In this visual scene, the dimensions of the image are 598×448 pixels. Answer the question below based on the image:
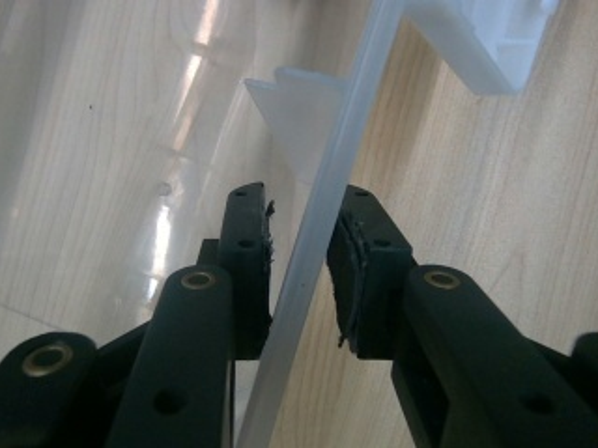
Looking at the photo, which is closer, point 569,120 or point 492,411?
point 492,411

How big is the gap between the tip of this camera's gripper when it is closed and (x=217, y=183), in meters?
0.071

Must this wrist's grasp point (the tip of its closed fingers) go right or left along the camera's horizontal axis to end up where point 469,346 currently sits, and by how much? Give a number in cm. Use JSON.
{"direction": "right", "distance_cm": 2.3}

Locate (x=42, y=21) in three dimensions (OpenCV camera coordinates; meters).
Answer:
(-0.121, -0.096, 0.182)

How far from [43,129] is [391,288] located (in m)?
0.176

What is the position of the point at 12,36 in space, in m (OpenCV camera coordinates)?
(-0.137, -0.090, 0.182)

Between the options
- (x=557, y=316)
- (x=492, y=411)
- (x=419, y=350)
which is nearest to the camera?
(x=492, y=411)

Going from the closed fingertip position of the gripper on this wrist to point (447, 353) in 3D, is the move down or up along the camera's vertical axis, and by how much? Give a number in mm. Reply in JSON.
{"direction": "down", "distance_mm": 17}

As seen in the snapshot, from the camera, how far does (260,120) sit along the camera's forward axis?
0.170 meters

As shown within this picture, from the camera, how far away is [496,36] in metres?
0.099

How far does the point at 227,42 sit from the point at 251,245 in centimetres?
12.6

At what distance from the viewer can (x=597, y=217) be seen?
157 millimetres

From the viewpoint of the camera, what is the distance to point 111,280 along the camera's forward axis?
0.170 m

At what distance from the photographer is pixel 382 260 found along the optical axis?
0.078 meters

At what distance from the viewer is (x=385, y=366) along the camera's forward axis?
15.9 cm

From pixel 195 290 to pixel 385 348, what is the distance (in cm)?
4.0

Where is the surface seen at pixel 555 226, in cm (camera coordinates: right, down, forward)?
(9.5, 0.1, 15.8)

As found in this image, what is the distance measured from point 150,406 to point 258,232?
4.4 cm

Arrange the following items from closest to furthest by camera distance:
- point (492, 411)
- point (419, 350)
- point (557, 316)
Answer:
point (492, 411), point (419, 350), point (557, 316)

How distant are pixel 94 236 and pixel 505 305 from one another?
170mm

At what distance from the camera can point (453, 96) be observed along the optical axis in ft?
0.538

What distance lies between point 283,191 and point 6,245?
13.0 centimetres

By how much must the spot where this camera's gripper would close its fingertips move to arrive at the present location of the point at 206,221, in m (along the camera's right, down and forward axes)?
(-0.041, -0.003, 0.057)

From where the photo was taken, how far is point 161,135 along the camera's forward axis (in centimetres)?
17.3

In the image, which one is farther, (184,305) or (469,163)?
(469,163)

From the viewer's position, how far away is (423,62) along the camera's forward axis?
16.6 centimetres
